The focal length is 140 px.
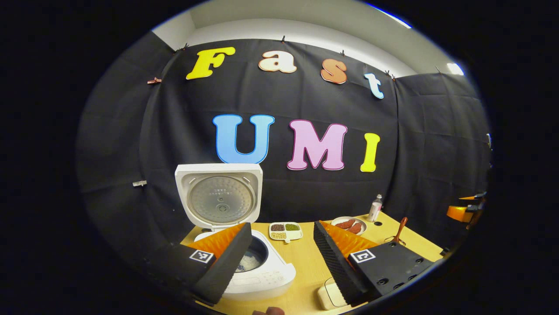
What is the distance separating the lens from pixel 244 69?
0.611 m

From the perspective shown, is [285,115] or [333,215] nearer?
[285,115]

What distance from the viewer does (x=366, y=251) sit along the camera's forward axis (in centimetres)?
6.3

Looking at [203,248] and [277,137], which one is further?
[277,137]

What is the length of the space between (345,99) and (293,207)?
2.568ft

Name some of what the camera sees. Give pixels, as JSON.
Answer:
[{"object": "square black-and-white coded marker", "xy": [198, 256]}]

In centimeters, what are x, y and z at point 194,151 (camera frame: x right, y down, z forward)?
(-44.3, -5.3, 63.1)

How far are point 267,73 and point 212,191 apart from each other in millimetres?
714

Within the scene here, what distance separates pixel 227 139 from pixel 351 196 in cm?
81.3

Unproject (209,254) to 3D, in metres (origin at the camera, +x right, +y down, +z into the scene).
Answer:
(-0.049, 0.074, 0.067)

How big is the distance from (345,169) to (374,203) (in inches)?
11.57

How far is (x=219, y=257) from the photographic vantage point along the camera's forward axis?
69mm

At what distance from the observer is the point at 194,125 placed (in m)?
0.616

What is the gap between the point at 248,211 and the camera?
15.67 inches

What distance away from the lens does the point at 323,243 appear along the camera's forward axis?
0.102 metres

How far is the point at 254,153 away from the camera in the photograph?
2.220 feet

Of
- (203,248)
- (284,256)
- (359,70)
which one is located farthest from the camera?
(359,70)

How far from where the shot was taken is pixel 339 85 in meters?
0.694
